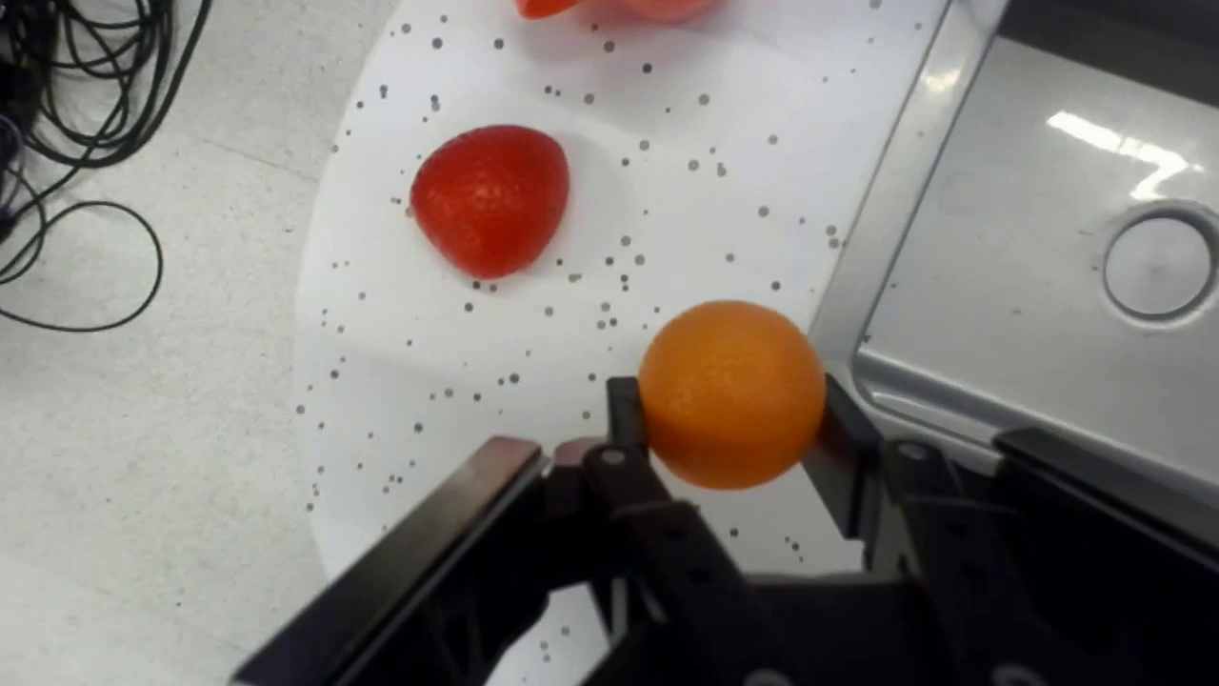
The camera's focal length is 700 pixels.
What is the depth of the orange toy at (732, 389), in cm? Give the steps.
True size ~ 4.3 cm
Edges: (718, 301), (749, 488)
Size in pixels = sqrt((749 - 718)**2 + (488 - 301)**2) = 190 px
Distance = focal length * true size / size in pixels = 700 * 4.3 / 190 = 15.8 cm
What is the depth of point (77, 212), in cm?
84.5
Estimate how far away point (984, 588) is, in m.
0.084
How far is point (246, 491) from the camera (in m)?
0.867
